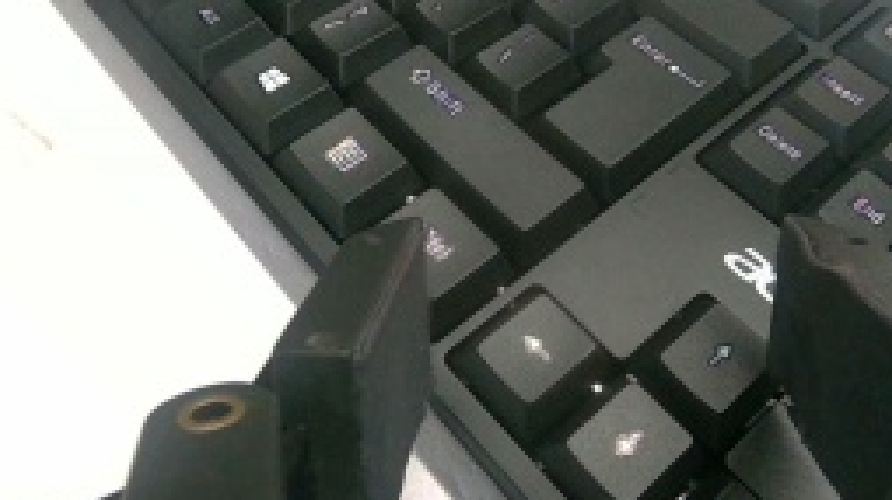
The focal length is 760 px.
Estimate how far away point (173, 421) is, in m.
0.065
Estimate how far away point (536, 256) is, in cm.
12.6
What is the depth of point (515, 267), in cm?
12.5
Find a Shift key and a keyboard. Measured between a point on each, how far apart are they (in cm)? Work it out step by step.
Shift key: at (477, 155), depth ≈ 13.1 cm
Keyboard: at (470, 29), depth ≈ 14.8 cm
Gap in the image plane ≈ 2.6 cm
Depth gap = 14.8 - 13.1 = 1.7 cm
Straight-line distance = √(gap in the image plane² + depth gap²) = √(2.6² + 1.7²) = 3.1 cm
